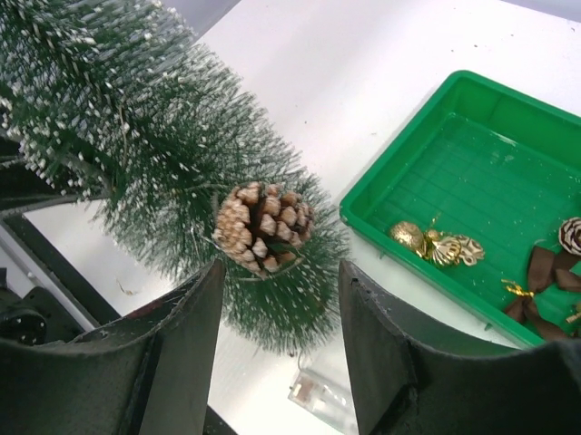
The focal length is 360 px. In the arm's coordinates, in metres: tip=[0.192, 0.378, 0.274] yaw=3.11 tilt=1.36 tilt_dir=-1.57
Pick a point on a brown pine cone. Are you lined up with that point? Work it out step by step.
Brown pine cone: at (257, 219)
Spot straight below the gripper: (323, 352)
Offset right in the image ~ -0.011 m
Offset up in the image ~ 0.023 m
Image right, in the arm's axes = (cos(yaw), sin(yaw)) = (cos(3.11), sin(3.11)) = (-1.000, 0.032)
Image up, in the arm's axes = (-sin(yaw), cos(yaw)) = (-0.032, -1.000)
Move = offset right * image right + offset up * image up = -0.011 * (-1.000, 0.032) + 0.023 * (-0.032, -1.000) = (0.010, -0.023) m
Target = tip + move = (0.192, 0.378) + (0.010, -0.023) = (0.202, 0.355) m
Length of the move = sqrt(0.010**2 + (-0.023)**2) = 0.025 m
Lined up (within 0.02 m)? 0.025 >= 0.02, so no
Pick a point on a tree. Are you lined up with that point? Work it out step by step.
Tree: at (125, 113)
Spot straight below the gripper: (323, 352)
Offset right in the image ~ -0.057 m
Offset up in the image ~ 0.053 m
Image right, in the arm's axes = (cos(yaw), sin(yaw)) = (cos(3.11), sin(3.11)) = (-1.000, 0.032)
Image up, in the arm's axes = (-sin(yaw), cos(yaw)) = (-0.032, -1.000)
Move = offset right * image right + offset up * image up = -0.057 * (-1.000, 0.032) + 0.053 * (-0.032, -1.000) = (0.055, -0.055) m
Target = tip + move = (0.192, 0.378) + (0.055, -0.055) = (0.247, 0.323) m
Length of the move = sqrt(0.055**2 + (-0.055)**2) = 0.078 m
Lined up (within 0.02 m)? 0.078 >= 0.02, so no
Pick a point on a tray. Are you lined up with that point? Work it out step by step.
Tray: at (485, 162)
Spot straight below the gripper: (323, 352)
Offset right in the image ~ 0.210 m
Offset up in the image ~ 0.216 m
Image right, in the arm's axes = (cos(yaw), sin(yaw)) = (cos(3.11), sin(3.11)) = (-1.000, 0.032)
Image up, in the arm's axes = (-sin(yaw), cos(yaw)) = (-0.032, -1.000)
Move = offset right * image right + offset up * image up = 0.210 * (-1.000, 0.032) + 0.216 * (-0.032, -1.000) = (-0.217, -0.209) m
Target = tip + move = (0.192, 0.378) + (-0.217, -0.209) = (-0.025, 0.169) m
Length of the move = sqrt((-0.217)**2 + (-0.209)**2) = 0.301 m
Lined up (within 0.02 m)? 0.301 >= 0.02, so no
